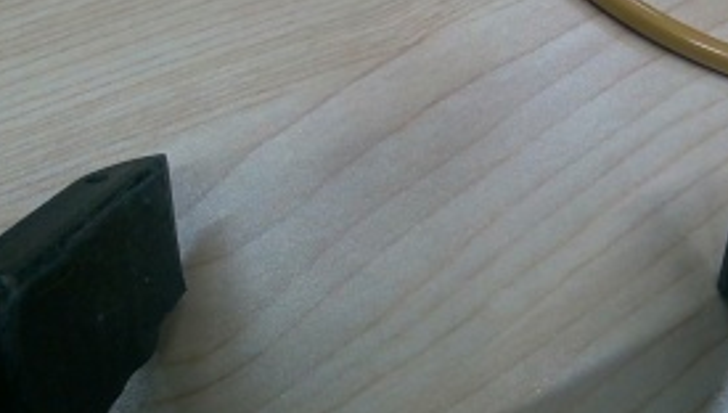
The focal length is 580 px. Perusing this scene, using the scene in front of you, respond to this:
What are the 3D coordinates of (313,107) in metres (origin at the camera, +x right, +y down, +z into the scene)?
(-0.010, -0.020, 0.114)

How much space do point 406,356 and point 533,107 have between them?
0.054 metres

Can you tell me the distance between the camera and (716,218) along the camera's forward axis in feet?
0.332

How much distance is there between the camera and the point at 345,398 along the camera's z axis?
0.310 feet

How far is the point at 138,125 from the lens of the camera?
0.114m

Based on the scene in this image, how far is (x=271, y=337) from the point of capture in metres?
0.099

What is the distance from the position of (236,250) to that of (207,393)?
2.4 centimetres

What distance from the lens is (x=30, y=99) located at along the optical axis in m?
0.118

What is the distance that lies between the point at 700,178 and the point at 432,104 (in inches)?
2.06

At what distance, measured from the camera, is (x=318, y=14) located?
0.399 feet

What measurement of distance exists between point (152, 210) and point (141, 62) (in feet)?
0.170

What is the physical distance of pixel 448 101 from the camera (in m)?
0.112

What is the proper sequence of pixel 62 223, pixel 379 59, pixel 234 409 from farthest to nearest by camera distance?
pixel 379 59, pixel 234 409, pixel 62 223

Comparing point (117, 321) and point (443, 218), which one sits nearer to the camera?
point (117, 321)

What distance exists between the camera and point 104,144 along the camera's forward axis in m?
0.113

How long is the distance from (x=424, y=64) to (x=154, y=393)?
0.077 meters

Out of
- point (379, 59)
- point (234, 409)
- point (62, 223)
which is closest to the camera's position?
point (62, 223)

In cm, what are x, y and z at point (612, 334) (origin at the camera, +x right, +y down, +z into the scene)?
(4.2, 2.1, 9.5)

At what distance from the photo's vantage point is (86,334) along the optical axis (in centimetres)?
6.9

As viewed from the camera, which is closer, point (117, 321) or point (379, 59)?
point (117, 321)

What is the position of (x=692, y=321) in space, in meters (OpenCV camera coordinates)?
(0.056, 0.019, 0.095)

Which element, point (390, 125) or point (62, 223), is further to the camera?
point (390, 125)

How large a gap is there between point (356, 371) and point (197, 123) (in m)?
0.056
